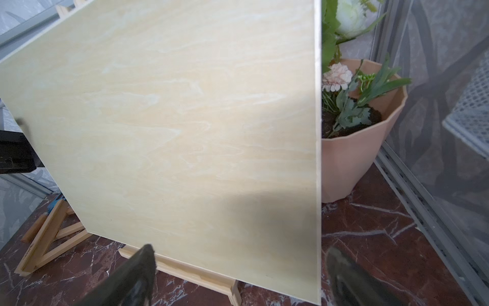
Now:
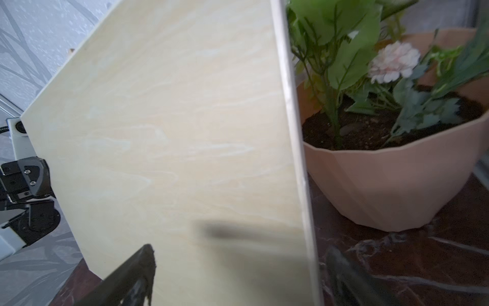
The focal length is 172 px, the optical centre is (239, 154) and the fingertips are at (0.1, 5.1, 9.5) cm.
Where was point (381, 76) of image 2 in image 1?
[329, 86]
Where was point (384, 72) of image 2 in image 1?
[331, 83]
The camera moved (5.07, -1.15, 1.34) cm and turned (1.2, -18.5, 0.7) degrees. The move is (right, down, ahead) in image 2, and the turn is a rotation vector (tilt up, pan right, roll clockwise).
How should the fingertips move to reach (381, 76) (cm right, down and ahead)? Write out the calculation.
In image 1: (329, 86)
Lens distortion: small
With the camera's turn undone = (329, 86) rotated by (-1.2, 18.5, -0.7) degrees = (415, 70)
Disparity in x = 415 - 381 = 34 px
Pixels from centre = 415 - 239 = 176 px
Depth = (focal length * move right - pixels from centre * move ahead) / disparity = (172 * 5.07 - 176 * 1.34) / 34 = (872.04 - 235.84) / 34 = 636.2 / 34 = 18.7 cm
Right of the camera ≈ 15.6 cm
Down from the camera ≈ -7.9 cm
From the fingertips = (right, down, depth) - fingertips = (15.6, -7.9, 18.7) - (0.1, 5.1, 9.5) = (15.5, -13.0, 9.2) cm
If I closed now, would that point be between the fingertips? no
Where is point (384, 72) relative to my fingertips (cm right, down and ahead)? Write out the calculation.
In image 1: (331, 83)
Lens distortion: small
With the camera's turn undone = (331, 83) rotated by (-1.2, 18.5, -0.7) degrees = (418, 66)
Disparity in x = 418 - 384 = 34 px
Pixels from centre = 418 - 239 = 179 px
Depth = (focal length * move right - pixels from centre * move ahead) / disparity = (172 * 5.07 - 179 * 1.34) / 34 = (872.04 - 239.86) / 34 = 632.18 / 34 = 18.6 cm
Right of the camera ≈ 15.8 cm
Down from the camera ≈ -8.3 cm
From the fingertips = (right, down, depth) - fingertips = (15.8, -8.3, 18.6) - (0.1, 5.1, 9.5) = (15.7, -13.4, 9.1) cm
If I closed now, would that point be between the fingertips? no
